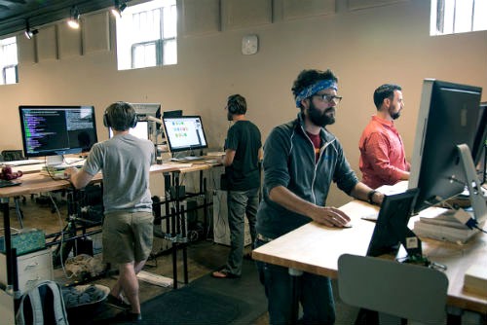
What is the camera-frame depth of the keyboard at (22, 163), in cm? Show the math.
Edge pixels: (0, 164), (43, 160)
Physical size parallel to the image plane ≈ 41.2 cm
Size in pixels = √((43 - 0)² + (164 - 160)²) = 43 px
Focal length ≈ 400 px
Distance = focal length · physical size / size in pixels = 400 · 41.2 / 43 = 383.3 cm
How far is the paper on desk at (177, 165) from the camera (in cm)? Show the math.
Edge pixels: (161, 164), (191, 165)
Physical size parallel to the image plane ≈ 27.9 cm
Size in pixels = √((191 - 161)² + (165 - 164)²) = 30 px
Distance = focal length · physical size / size in pixels = 400 · 27.9 / 30 = 372.0 cm
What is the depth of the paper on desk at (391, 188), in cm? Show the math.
Edge pixels: (376, 189), (408, 182)
Physical size parallel to the image plane ≈ 19.3 cm
Size in pixels = √((408 - 376)² + (189 - 182)²) = 33 px
Distance = focal length · physical size / size in pixels = 400 · 19.3 / 33 = 233.9 cm
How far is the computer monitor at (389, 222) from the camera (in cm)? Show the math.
Edge pixels: (407, 189), (388, 254)
Physical size parallel to the image plane ≈ 21.6 cm
Size in pixels = √((407 - 388)² + (254 - 189)²) = 68 px
Distance = focal length · physical size / size in pixels = 400 · 21.6 / 68 = 127.1 cm
